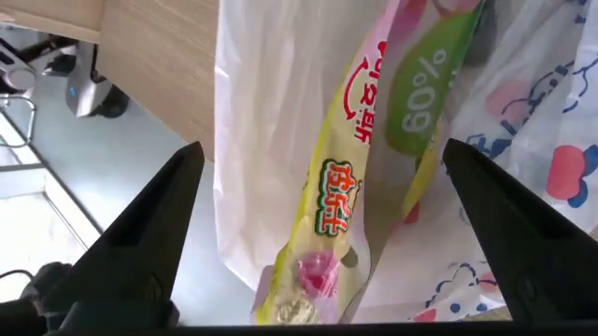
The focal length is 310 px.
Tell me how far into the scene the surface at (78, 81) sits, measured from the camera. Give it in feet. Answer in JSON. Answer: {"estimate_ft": 5}
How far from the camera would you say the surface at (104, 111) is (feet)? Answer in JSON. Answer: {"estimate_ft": 6}
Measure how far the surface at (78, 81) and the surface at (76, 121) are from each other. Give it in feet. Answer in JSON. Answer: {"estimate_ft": 2}
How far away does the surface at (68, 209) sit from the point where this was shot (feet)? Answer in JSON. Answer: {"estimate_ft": 8}
